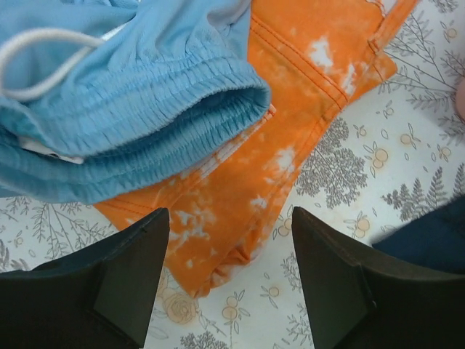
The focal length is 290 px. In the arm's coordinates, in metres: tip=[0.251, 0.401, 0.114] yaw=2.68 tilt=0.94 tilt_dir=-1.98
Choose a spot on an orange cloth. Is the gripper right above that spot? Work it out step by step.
Orange cloth: pixel (320, 57)
Where the gripper would land: (237, 209)
Offset right in the image ≈ 0.059 m
Offset up in the image ≈ 0.105 m
Image right, in the arm's axes = (cos(yaw), sin(yaw)) = (cos(2.68), sin(2.68)) = (-0.895, 0.445)
Image up, in the arm's axes = (-sin(yaw), cos(yaw)) = (-0.445, -0.895)
Move = offset right * image right + offset up * image up = 0.059 * (-0.895, 0.445) + 0.105 * (-0.445, -0.895) = (-0.100, -0.068) m
Target = tip + move = (0.251, 0.401) + (-0.100, -0.068) = (0.151, 0.333) m
Length of the move = sqrt((-0.100)^2 + (-0.068)^2) = 0.121 m
Lined up (within 0.02 m)? 0.121 >= 0.02, so no
